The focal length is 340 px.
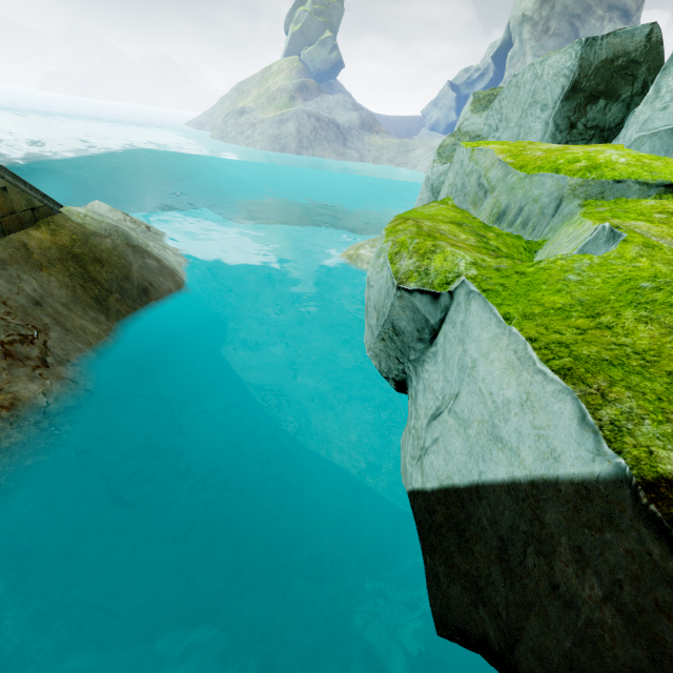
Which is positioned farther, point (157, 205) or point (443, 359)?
point (157, 205)

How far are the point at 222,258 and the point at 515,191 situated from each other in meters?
7.80

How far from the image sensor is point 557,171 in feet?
11.9

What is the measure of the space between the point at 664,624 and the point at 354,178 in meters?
39.7

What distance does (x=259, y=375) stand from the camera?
229 inches

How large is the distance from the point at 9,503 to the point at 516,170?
649 cm

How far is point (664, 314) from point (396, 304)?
1.62 metres

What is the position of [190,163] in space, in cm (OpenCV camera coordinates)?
(-1819, -2161, 4203)

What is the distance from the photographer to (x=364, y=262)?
9328 mm

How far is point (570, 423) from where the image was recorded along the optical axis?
4.44ft

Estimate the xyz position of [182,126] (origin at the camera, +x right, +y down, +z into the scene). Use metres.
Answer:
(-28.80, -39.22, 62.91)

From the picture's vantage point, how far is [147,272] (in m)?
6.33

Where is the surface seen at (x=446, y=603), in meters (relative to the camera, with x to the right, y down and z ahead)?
(0.75, 1.82, 2.30)

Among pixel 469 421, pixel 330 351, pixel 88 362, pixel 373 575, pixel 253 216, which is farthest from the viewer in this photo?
pixel 253 216

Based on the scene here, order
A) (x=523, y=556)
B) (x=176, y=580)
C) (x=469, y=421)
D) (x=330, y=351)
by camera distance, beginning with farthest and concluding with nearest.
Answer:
(x=330, y=351) → (x=176, y=580) → (x=469, y=421) → (x=523, y=556)

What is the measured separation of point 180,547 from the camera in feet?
10.9

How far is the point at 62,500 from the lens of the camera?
11.2 ft

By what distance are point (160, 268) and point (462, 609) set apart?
22.7 ft

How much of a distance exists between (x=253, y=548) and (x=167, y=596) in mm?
829

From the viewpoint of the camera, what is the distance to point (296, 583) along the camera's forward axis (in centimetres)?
329

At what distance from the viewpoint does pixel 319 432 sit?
492cm

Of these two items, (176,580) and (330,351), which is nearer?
(176,580)
